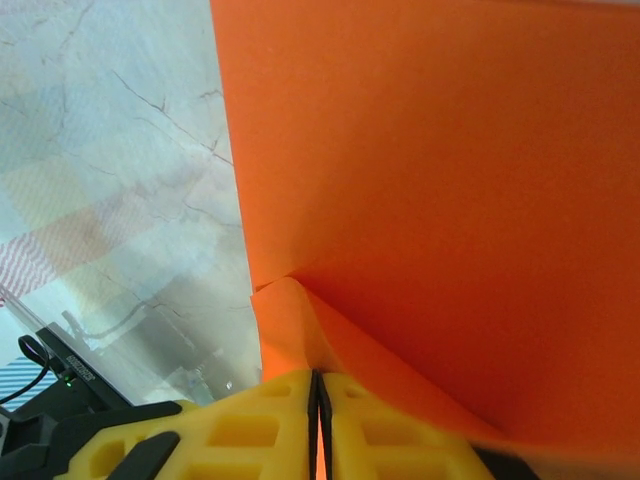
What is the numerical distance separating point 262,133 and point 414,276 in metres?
0.034

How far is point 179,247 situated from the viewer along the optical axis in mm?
106

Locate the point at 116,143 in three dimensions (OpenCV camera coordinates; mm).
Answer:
(-50, -25, 99)

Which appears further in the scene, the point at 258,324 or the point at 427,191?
the point at 258,324

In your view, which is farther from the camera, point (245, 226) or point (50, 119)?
point (50, 119)

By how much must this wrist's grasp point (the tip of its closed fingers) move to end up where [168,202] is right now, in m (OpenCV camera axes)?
(-0.038, -0.045, 0.004)

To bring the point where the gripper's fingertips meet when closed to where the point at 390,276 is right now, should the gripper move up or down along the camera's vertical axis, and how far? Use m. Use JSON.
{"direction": "up", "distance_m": 0.029}

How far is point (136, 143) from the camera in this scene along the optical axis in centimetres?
9.2

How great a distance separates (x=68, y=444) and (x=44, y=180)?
97 mm

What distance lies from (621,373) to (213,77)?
0.238ft

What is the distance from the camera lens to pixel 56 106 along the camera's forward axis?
0.110m

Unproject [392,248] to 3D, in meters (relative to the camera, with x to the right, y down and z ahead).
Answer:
(0.012, 0.001, 0.062)

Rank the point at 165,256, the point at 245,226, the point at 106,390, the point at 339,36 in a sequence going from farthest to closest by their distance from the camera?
1. the point at 106,390
2. the point at 165,256
3. the point at 245,226
4. the point at 339,36

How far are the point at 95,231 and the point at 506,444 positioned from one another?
0.143 metres

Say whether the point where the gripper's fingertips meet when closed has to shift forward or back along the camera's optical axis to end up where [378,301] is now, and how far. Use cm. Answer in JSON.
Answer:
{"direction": "back", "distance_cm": 2.4}

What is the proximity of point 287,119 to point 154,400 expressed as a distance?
0.747ft

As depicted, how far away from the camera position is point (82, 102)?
3.89 inches

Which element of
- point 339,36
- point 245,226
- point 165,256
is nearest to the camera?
point 339,36

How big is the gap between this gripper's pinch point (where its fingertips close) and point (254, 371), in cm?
3.2

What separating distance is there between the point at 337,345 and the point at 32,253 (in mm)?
245

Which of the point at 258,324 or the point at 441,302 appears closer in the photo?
the point at 441,302

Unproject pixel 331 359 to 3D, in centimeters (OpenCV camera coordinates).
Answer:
(0.3, 2.5, 8.3)

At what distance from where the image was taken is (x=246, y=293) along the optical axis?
96mm

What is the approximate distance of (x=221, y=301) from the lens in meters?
0.107

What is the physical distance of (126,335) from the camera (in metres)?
0.195

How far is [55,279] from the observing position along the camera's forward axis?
23.8 centimetres

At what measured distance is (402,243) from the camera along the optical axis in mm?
60
